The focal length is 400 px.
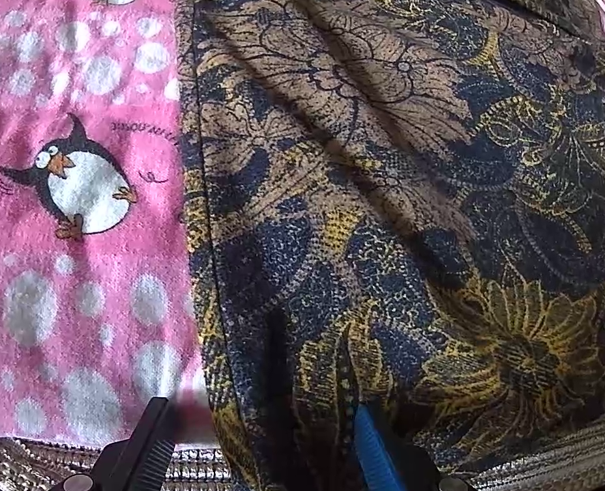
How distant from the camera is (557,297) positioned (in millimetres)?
153

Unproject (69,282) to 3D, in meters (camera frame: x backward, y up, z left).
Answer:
(-0.111, -0.010, 0.073)

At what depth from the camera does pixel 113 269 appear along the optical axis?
119 mm

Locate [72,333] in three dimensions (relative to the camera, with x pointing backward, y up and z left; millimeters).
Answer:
(-105, -24, 69)

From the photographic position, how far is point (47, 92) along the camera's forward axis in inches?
5.61

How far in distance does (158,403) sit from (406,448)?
6.8 cm

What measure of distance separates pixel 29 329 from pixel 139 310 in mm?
36

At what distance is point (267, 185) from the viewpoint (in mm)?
137

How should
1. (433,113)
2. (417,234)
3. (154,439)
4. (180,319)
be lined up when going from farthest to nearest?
(433,113)
(417,234)
(180,319)
(154,439)

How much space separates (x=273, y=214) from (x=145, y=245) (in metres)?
0.044

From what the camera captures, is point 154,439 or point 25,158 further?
point 25,158

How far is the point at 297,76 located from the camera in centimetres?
15.9

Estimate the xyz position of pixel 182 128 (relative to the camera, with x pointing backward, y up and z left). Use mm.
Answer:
(-142, 45, 43)

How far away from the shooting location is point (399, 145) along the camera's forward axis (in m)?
0.161

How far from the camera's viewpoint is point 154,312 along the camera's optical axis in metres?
0.117

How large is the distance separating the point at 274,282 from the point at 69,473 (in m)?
0.090

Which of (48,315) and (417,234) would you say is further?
(417,234)

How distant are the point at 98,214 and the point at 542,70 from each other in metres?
0.253

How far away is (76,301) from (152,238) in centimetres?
3.2

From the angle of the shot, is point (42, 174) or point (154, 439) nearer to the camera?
point (154, 439)

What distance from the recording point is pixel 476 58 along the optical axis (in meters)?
0.197

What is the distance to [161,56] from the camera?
165mm

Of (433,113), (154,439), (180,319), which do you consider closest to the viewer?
(154,439)
